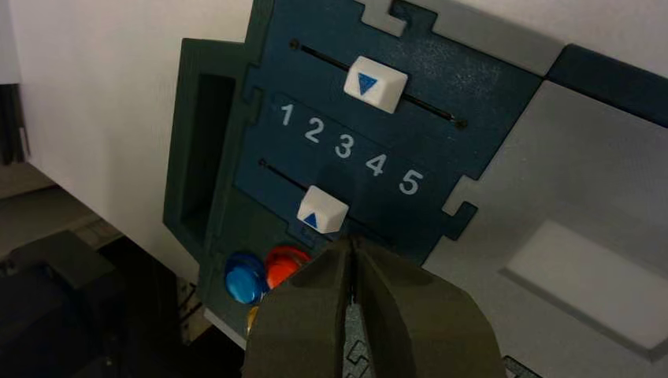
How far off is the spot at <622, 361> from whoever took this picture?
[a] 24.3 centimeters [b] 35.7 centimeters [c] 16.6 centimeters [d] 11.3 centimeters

d

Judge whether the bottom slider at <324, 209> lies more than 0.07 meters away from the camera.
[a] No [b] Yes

b

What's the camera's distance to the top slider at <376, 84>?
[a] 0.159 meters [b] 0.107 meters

b

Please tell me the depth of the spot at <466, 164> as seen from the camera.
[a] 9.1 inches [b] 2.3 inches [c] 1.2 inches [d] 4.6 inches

d

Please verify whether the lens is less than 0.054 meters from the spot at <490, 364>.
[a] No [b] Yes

a

